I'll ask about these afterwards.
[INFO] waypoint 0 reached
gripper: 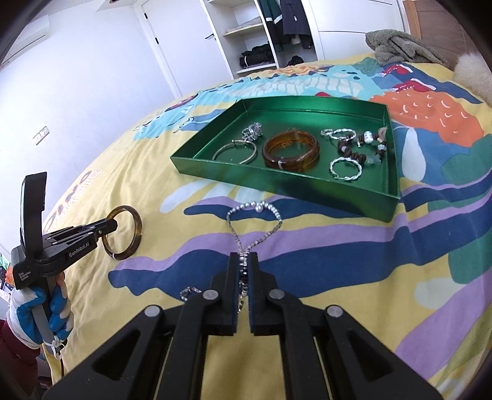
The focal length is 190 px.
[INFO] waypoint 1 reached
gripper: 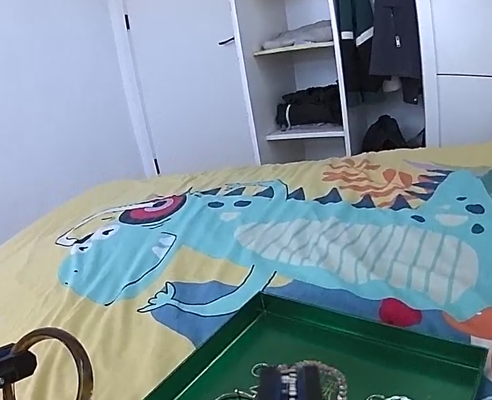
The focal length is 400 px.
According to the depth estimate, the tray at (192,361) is 43 cm from the camera.
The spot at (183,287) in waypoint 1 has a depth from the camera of 63 cm.
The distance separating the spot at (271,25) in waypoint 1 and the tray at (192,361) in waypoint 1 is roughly 173 cm.
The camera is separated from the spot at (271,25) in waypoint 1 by 181 cm.
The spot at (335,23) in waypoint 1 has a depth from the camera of 145 cm.
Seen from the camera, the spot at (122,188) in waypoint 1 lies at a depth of 139 cm.
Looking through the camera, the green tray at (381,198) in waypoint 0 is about 12 cm away.
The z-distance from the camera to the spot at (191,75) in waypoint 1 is 237 cm.
